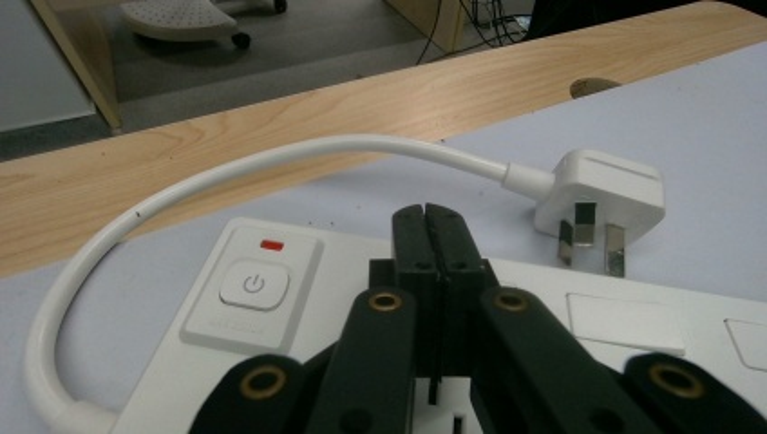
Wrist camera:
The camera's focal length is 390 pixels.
- From this vantage point, how far off is the power button?
- 10.8 cm
- Does the power button measure less than 4 cm from side to side? Yes or no?
- yes
- How far away from the viewer does the plug at <603, 194> sit?
- 13.1 cm
